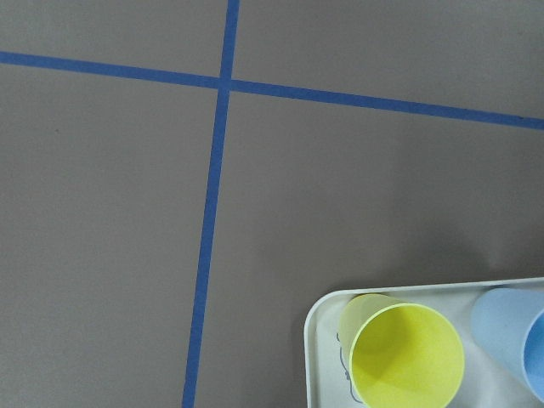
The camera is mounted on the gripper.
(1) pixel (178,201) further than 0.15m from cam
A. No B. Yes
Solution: B.
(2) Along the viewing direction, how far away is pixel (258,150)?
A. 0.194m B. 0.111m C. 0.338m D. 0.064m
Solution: C.
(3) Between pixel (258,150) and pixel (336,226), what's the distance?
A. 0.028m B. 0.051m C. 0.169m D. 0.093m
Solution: D.
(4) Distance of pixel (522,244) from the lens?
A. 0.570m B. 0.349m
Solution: B.
